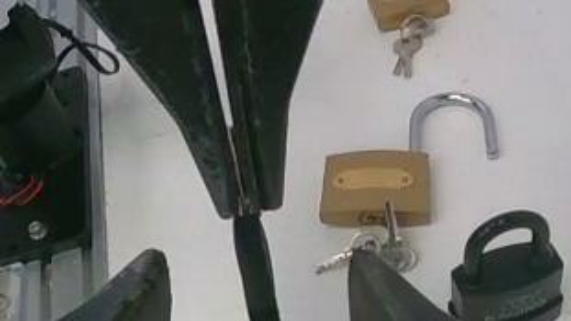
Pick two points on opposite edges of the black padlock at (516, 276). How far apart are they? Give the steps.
Real size: about 5.2 cm
Edge pixels: (452, 276), (560, 276)
Apparent size = 560 - 452 = 108 px
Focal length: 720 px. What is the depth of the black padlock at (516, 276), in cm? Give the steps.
Distance from the camera = focal length * real size / apparent size = 720 * 5.2 / 108 = 34.7 cm
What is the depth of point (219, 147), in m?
0.138
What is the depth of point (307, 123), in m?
0.517
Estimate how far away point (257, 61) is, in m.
0.120
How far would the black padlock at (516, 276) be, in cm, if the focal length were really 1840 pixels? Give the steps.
Distance from the camera = focal length * real size / apparent size = 1840 * 5.2 / 108 = 88.6 cm
